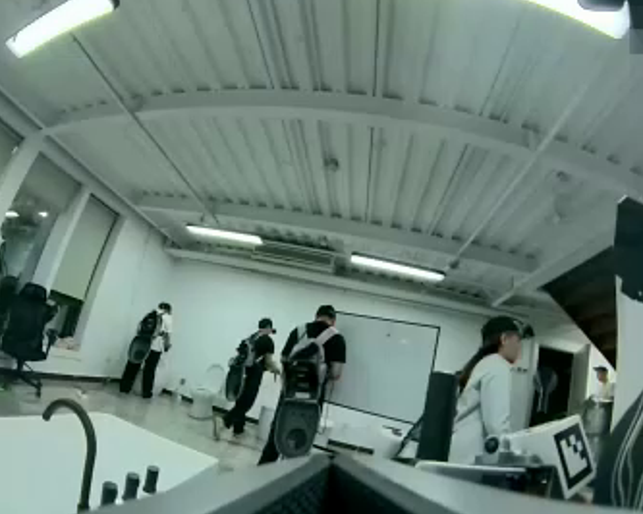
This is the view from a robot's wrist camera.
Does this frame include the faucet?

yes

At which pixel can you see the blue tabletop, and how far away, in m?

no blue tabletop in this image

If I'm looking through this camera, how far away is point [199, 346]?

roughly 4.27 meters

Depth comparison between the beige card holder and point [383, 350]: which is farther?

not visible

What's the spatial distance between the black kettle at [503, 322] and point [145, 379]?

not in frame

